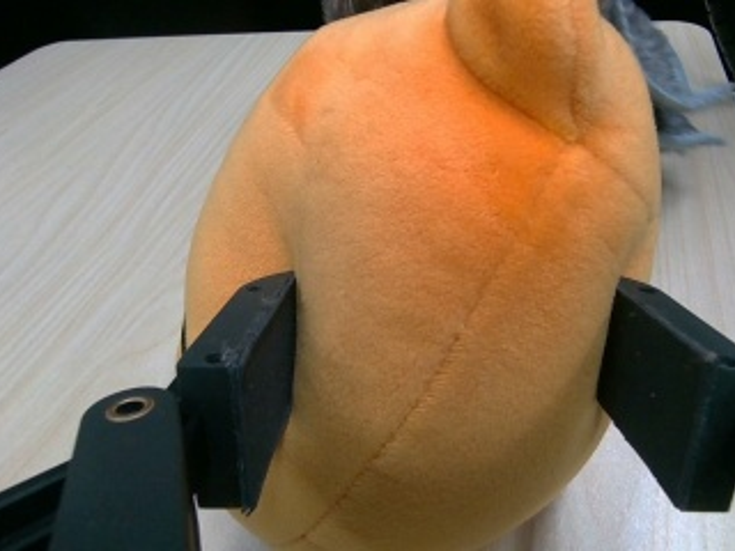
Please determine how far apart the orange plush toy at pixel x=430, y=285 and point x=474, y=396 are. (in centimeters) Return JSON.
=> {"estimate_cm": 1.9}
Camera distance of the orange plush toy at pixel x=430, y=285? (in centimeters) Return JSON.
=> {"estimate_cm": 8.0}
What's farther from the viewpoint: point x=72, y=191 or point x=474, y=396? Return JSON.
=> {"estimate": "point x=72, y=191"}
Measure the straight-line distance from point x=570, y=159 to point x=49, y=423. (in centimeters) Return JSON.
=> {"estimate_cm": 20.0}
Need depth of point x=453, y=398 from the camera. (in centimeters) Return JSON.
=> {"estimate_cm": 8.0}
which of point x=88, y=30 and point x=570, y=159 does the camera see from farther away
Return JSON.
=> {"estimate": "point x=88, y=30"}
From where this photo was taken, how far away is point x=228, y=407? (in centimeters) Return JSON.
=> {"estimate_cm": 6.7}
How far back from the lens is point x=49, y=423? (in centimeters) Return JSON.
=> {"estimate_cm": 19.0}
